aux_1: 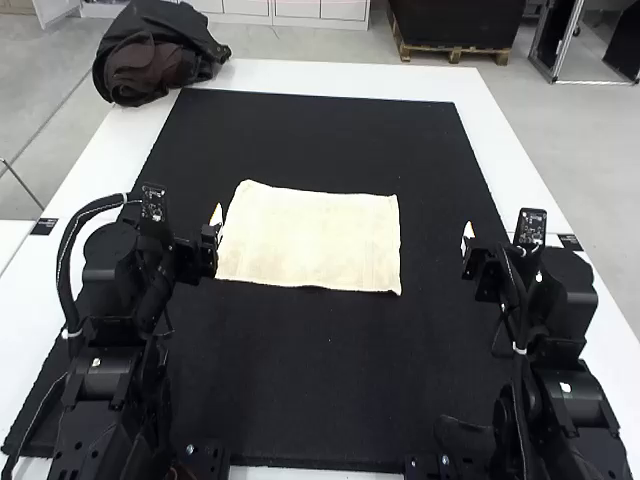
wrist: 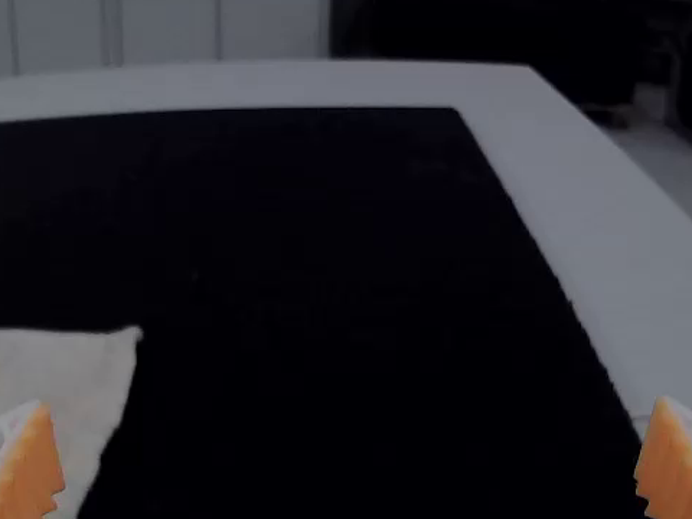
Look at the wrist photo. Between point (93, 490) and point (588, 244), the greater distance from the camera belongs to point (588, 244).
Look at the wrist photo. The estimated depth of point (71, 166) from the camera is 71.4 cm.
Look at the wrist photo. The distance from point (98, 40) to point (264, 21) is 76.9 cm.
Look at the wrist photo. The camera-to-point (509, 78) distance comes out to 106.1 cm.
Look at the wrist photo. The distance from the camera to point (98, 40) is 336.8 cm.
